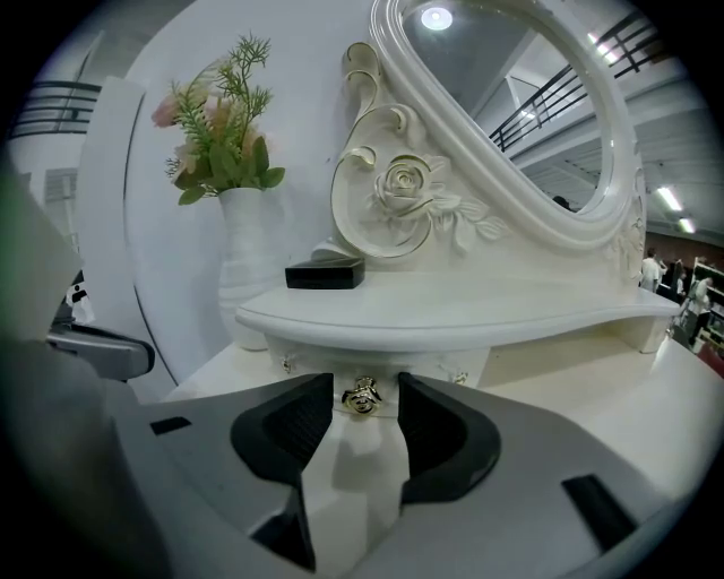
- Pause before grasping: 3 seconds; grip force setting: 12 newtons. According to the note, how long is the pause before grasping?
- 3 seconds
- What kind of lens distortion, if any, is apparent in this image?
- Wide-angle fisheye distortion
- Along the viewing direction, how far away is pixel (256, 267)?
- About 17.7 centimetres
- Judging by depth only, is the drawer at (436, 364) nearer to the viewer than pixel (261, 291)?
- Yes
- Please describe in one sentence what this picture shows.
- A two-jawed gripper is positioned before a white, ornately carved dressing table with a mirror, a small drawer and a vase of flowers, inside a large indoor space.
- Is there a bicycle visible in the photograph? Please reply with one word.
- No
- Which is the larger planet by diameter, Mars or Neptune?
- Neptune
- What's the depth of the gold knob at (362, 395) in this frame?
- About 11.2 centimetres
